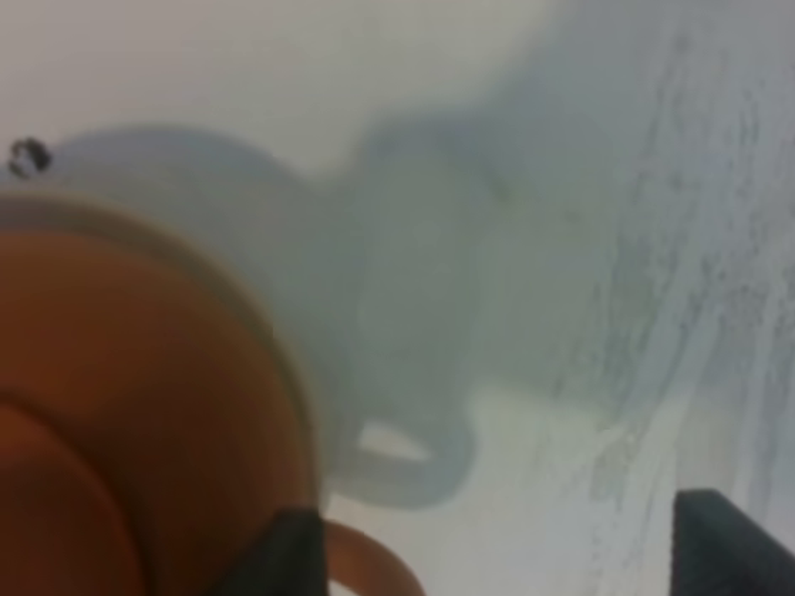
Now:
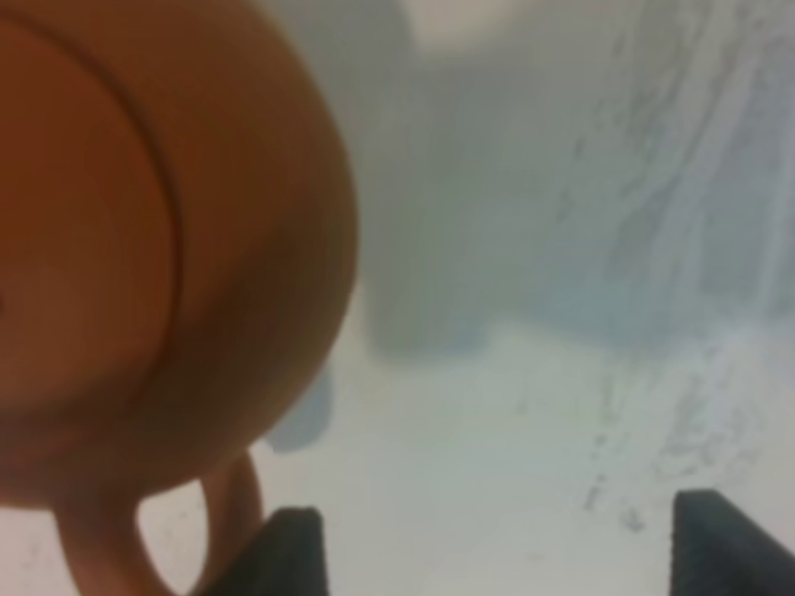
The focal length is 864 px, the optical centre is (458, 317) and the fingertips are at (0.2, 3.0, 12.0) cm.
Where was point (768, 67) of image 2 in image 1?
[733, 313]
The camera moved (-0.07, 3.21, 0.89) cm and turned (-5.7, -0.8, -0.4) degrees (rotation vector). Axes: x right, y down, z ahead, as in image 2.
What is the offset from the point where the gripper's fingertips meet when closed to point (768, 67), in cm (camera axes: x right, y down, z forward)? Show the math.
In image 1: (733, 313)
Lens distortion: small
Corrected for the turn = (733, 313) rotated by (5.7, 0.8, 0.4) degrees = (748, 228)
Disparity in y = 228 - 67 = 161 px
Pixels from centre = 228 - 317 = -89 px
Depth = (focal length * move down - pixels from centre * move ahead) / disparity = (864 * 3.21 - (-89) * 0.89) / 161 = (2773.44 - (-79.21)) / 161 = 2852.65 / 161 = 17.7 cm
Right of the camera = (x - centre x) * depth / focal length = (768 - 458) * 17.7 / 864 = 6.4 cm
Down from the camera = (y - centre y) * depth / focal length = (67 - 317) * 17.7 / 864 = -5.1 cm
From the fingertips = (right, down, depth) - fingertips = (6.4, -5.1, 17.7) - (0.2, 3.0, 12.0) = (6.2, -8.1, 5.7) cm
Would the fingertips close on that exact spot? no
